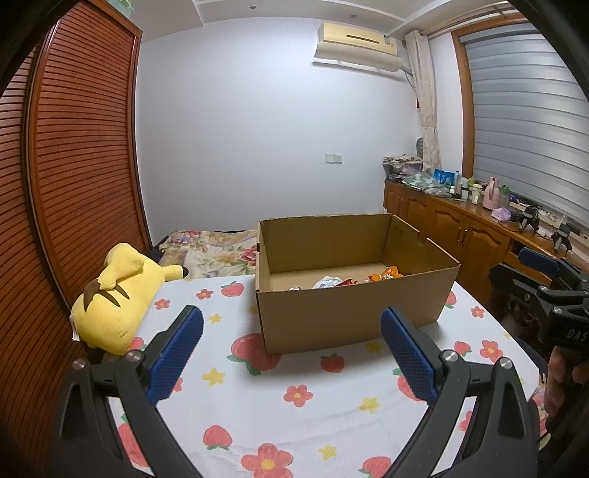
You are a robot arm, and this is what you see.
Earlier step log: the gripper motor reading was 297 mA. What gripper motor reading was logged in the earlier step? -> 297 mA
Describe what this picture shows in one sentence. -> A gripper with two blue-padded fingers faces an open cardboard box on a table with a strawberry and flower patterned cloth, in a room with wooden cabinets and a yellow plush toy.
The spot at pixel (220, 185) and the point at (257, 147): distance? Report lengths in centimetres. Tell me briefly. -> About 51 cm, straight-line.
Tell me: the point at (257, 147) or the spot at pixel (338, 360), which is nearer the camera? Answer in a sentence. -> The nearer one is the spot at pixel (338, 360).
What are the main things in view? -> Cardboard box, patterned tablecloth, yellow plush toy, air conditioner, wooden cabinets, window blind, gripper fingers
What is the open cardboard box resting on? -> The table with the patterned cloth
